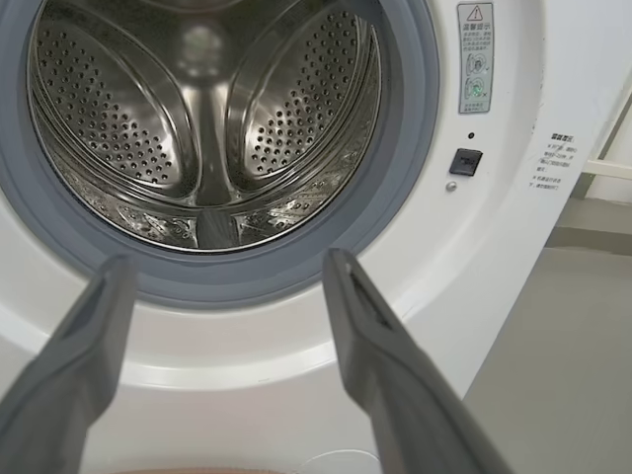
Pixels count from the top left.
Of the surface at (149, 357) and the surface at (621, 85), which sits deeper in the scene? Answer: Ranking the surface at (149, 357) and the surface at (621, 85) by depth, the farther comes out as the surface at (149, 357).
Is the surface at (412, 248) in excess of 30 centimetres from the lens? (Y/N) Answer: Y
From the camera, how far is the surface at (107, 40)? No need to be exact. Answer: The distance between the lens and the surface at (107, 40) is 59 centimetres.
Tell me which of the surface at (2, 68) and the surface at (298, 401) is more distant from the lens. Answer: Of the two, the surface at (2, 68) and the surface at (298, 401), the farther is the surface at (298, 401).
I'm wondering how far the surface at (107, 40) is from the surface at (2, 68). No need to be exact. Answer: The surface at (2, 68) and the surface at (107, 40) sit about 35 centimetres from each other.
So how far away from us is the surface at (309, 315) in this picture? No need to be exact. Answer: The distance from the camera to the surface at (309, 315) is 46 centimetres.
How distant is the surface at (412, 248) from the surface at (149, 357)? No need to be exact. Answer: Straight-line distance, the surface at (149, 357) to the surface at (412, 248): 26 centimetres.
